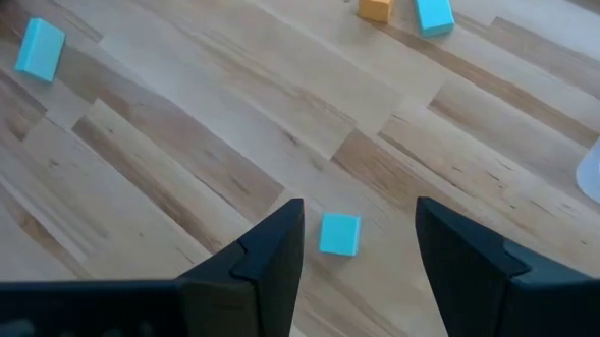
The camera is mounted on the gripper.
Prompt: To bring the small teal block at (37, 62) over to the yellow-orange block at (374, 6), does the robot need to move it down or up in the image?
Response: up

Prompt: would moving the small teal block at (37, 62) left put more distance between it and the gripper? Answer yes or no.
Response: yes

Prompt: To end up at the yellow-orange block at (374, 6), should the small teal block at (37, 62) be nudged left or right?
Response: right

